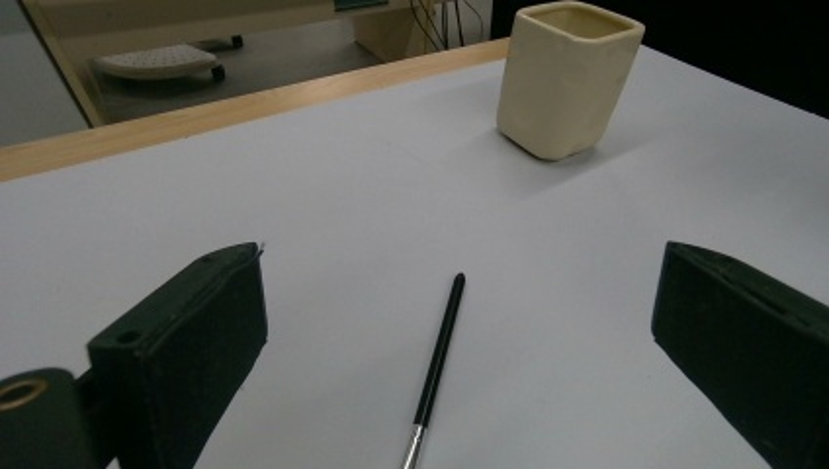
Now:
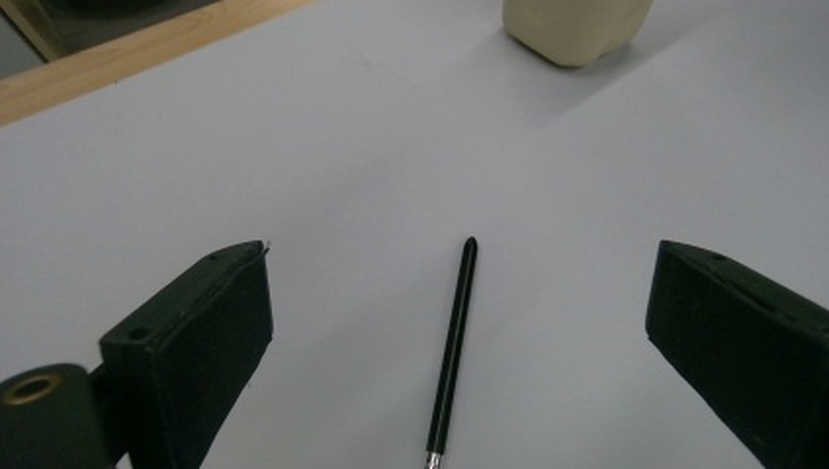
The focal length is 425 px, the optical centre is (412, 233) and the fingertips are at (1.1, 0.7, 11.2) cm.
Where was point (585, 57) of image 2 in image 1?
[559, 153]
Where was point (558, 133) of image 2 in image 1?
[535, 206]
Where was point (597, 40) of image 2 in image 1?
[567, 138]
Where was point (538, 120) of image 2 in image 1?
[521, 195]
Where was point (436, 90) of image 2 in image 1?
[440, 167]
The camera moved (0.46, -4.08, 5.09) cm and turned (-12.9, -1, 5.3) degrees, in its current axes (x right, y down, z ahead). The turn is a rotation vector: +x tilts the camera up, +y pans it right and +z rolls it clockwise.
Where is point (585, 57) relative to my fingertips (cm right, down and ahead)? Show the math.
In image 1: (559, 153)
Lens distortion: small
Corrected for the turn = (559, 153) rotated by (12.9, 1, -5.3) degrees = (566, 32)
Parallax in y = 32 - 57 = -25 px
Pixels from centre = 32 - 233 = -201 px
Depth = (focal length * move down - pixels from centre * move ahead) / parallax = (425 * (-4.08) - (-201) * 5.09) / (-25) = (-1734 - (-1023.09)) / (-25) = -710.91 / (-25) = 28.4 cm
Right of the camera: about 11.7 cm
Down from the camera: about -11.9 cm
Offset = (right, down, depth) - fingertips = (11.7, -11.9, 28.4) - (1.1, 0.7, 11.2) = (10.6, -12.6, 17.2) cm
Would the fingertips close on that exact spot? no
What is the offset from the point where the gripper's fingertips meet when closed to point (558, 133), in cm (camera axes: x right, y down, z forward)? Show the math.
In image 1: (535, 206)
Lens distortion: small
Corrected for the turn = (535, 206) rotated by (12.9, 1, -5.3) degrees = (541, 94)
Parallax in y = 94 - 133 = -39 px
Pixels from centre = 94 - 233 = -139 px
Depth = (focal length * move down - pixels from centre * move ahead) / parallax = (425 * (-4.08) - (-139) * 5.09) / (-39) = (-1734 - (-707.51)) / (-39) = -1026.49 / (-39) = 26.3 cm
Right of the camera = (x - centre x) * depth / focal length = (558 - 412) * 26.3 / 425 = 9.0 cm
Down from the camera = (y - centre y) * depth / focal length = (133 - 233) * 26.3 / 425 = -6.2 cm
Offset = (right, down, depth) - fingertips = (9.0, -6.2, 26.3) - (1.1, 0.7, 11.2) = (7.9, -6.9, 15.1) cm
Would the fingertips close on that exact spot? no
